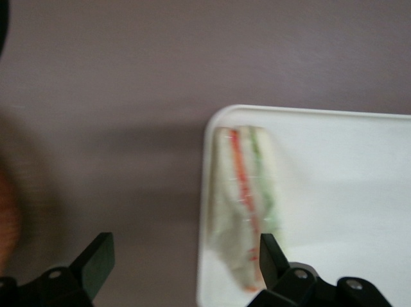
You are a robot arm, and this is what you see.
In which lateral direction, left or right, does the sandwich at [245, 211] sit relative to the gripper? Going by the photo, right.
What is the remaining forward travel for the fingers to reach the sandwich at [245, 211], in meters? 0.098 meters from the fingertips.
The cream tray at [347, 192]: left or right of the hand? It's right for the cream tray at [347, 192].
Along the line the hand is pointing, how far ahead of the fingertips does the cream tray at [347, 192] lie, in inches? Close to 4.0 inches.
